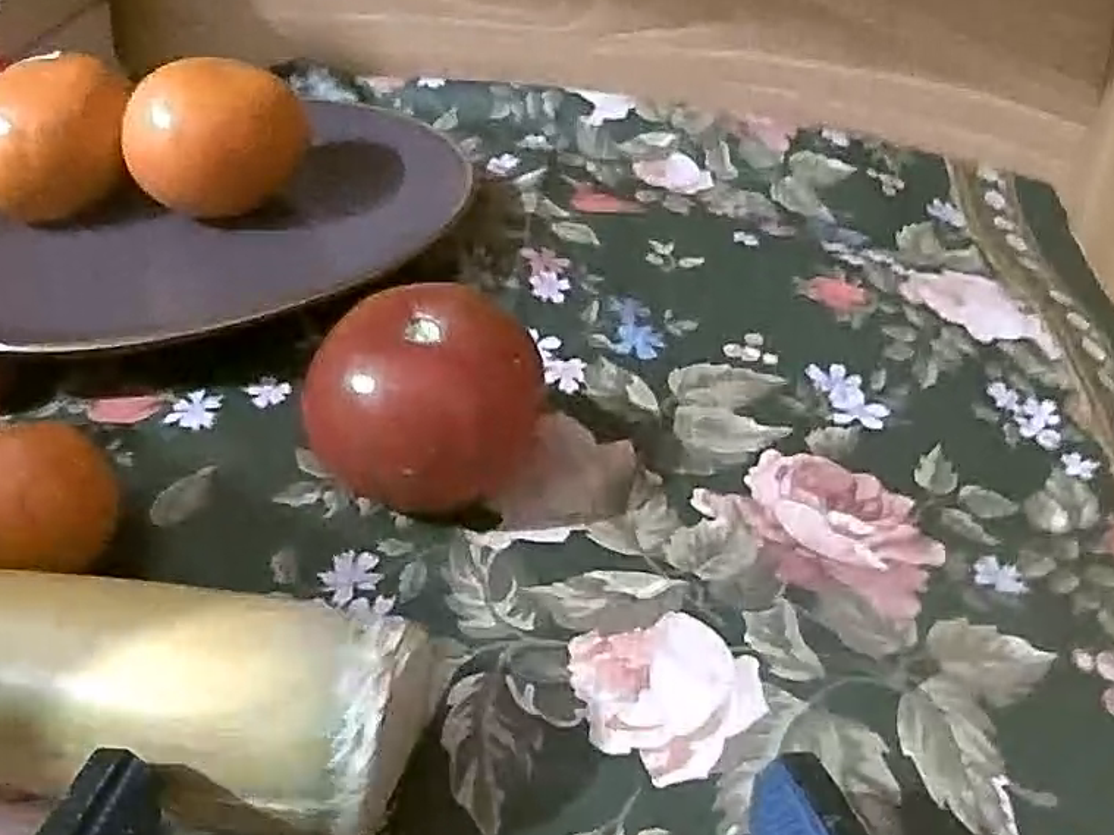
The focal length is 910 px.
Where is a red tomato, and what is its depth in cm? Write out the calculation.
Location: (421, 388)
Edges: (315, 356), (535, 435)
Size in pixels = √((535 - 315)² + (435 - 356)²) = 234 px
Physical size ≈ 4.6 cm
Depth = focal length × physical size / size in pixels = 910 × 4.6 / 234 = 17.9 cm
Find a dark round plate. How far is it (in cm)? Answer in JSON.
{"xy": [137, 276], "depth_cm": 26.3}
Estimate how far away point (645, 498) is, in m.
0.197
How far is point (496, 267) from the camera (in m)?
0.263
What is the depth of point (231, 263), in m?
0.265
